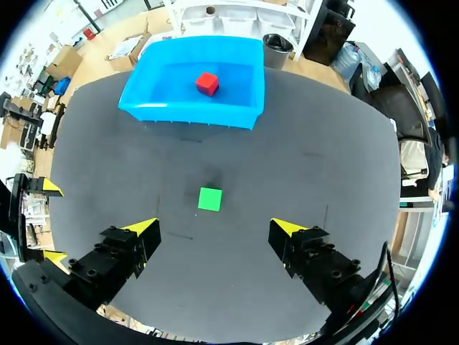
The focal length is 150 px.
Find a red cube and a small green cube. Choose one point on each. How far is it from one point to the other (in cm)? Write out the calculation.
Red cube: at (208, 82), depth ≈ 22.4 cm
Small green cube: at (209, 197), depth ≈ 20.4 cm
Difference across the image ≈ 18.2 cm
Depth difference = 22.4 - 20.4 = 2.0 cm
Total distance = √(difference across the image² + depth difference²) = √(18.2² + 2.0²) = 18.3 cm
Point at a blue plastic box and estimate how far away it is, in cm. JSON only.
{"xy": [160, 93], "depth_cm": 26.3}
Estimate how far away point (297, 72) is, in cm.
103.7
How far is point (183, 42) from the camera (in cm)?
21.1
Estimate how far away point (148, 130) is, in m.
0.253
